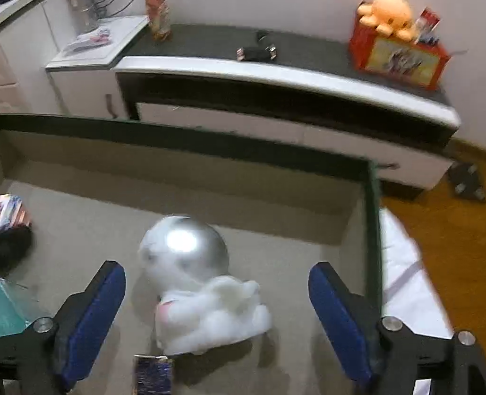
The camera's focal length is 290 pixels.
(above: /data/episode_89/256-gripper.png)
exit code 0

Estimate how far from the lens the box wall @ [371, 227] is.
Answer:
12.8 cm from the camera.
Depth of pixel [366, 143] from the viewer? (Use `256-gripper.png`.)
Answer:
Around 89.7 cm.
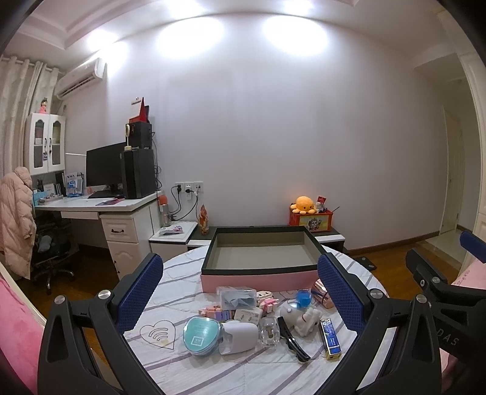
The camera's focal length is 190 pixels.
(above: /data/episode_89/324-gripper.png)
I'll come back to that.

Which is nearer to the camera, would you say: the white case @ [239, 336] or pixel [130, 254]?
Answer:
The white case @ [239, 336], by the look of it.
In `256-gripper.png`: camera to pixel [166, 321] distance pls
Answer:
Close to 10.4 cm.
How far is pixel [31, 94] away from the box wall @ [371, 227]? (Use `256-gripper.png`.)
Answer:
That's roughly 110.1 cm.
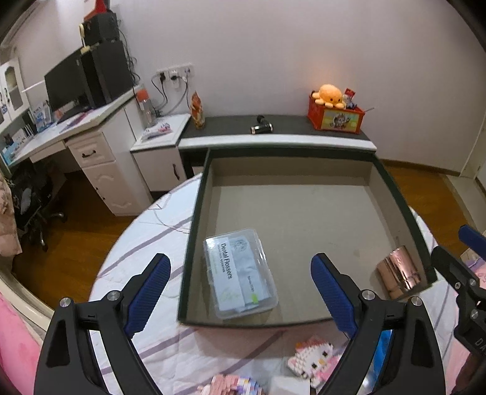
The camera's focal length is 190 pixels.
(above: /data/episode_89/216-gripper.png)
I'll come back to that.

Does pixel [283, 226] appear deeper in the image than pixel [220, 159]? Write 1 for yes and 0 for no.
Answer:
0
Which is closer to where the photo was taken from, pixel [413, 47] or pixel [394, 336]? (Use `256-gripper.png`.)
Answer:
Pixel [394, 336].
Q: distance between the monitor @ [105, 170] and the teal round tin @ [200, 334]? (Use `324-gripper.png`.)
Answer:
168.3 cm or so.
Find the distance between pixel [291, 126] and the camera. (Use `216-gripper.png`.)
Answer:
The depth is 107.4 cm.
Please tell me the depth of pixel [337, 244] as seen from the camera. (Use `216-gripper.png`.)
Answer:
The camera is 22.1 cm from pixel [337, 244].
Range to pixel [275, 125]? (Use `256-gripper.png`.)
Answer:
About 91.1 cm from the camera.
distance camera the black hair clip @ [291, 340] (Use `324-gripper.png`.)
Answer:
Depth: 21.6 cm.
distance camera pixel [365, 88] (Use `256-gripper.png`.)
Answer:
Estimated at 80.1 cm.
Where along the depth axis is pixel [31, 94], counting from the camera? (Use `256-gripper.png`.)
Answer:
Approximately 78.3 cm.
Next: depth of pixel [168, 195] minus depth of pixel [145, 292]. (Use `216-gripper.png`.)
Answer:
22.5 cm, approximately.
